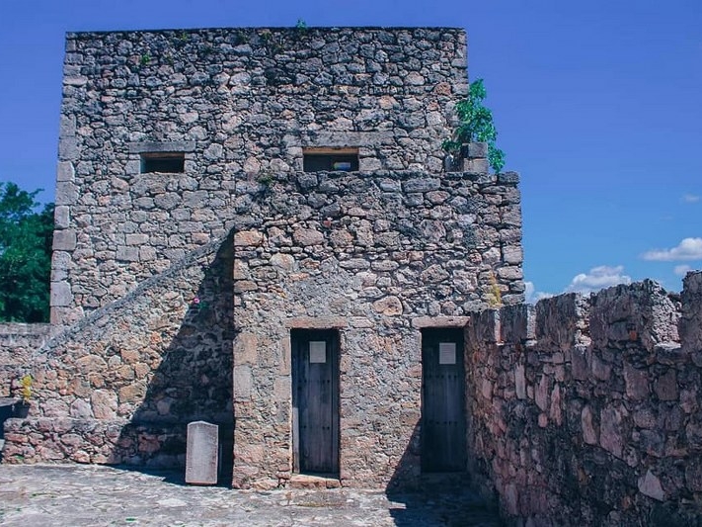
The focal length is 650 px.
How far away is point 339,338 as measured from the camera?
7749 mm

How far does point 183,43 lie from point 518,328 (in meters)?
8.24

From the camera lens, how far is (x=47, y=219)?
20096 millimetres

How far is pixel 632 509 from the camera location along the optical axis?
3.51 meters

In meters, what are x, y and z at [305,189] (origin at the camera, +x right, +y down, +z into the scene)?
(-0.55, -0.90, 7.85)

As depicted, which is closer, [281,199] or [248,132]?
[281,199]

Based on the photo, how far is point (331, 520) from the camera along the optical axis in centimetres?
637

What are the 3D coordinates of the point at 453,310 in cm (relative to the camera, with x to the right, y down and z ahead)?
(122, 56, 772)

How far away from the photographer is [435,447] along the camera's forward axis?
25.7 feet

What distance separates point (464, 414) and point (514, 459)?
212 centimetres

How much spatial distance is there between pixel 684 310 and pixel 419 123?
842cm

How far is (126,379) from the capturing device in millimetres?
8887

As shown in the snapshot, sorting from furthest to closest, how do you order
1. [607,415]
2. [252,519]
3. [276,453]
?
[276,453], [252,519], [607,415]

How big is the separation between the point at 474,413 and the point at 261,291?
112 inches

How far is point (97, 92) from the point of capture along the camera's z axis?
36.5ft

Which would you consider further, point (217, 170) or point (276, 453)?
point (217, 170)

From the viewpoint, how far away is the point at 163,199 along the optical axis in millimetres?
10832

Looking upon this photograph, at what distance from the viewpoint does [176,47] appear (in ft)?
36.5

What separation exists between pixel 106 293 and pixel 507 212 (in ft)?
22.1

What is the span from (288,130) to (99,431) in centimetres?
560

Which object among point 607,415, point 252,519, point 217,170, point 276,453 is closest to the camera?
point 607,415

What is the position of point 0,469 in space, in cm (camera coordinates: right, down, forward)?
(-455, 267, 835)

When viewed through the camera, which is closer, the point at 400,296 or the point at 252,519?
the point at 252,519
